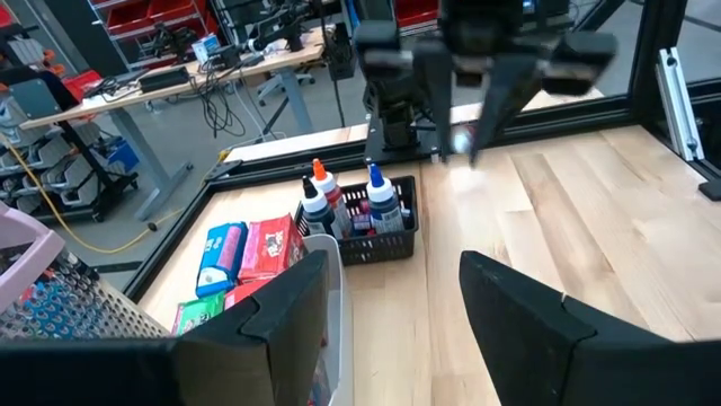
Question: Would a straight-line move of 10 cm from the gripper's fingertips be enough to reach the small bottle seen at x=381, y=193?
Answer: No.

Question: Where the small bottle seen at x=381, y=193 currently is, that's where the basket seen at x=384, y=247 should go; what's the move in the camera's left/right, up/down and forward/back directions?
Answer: 0.5 cm left, then 6.1 cm up, then 2.7 cm back.

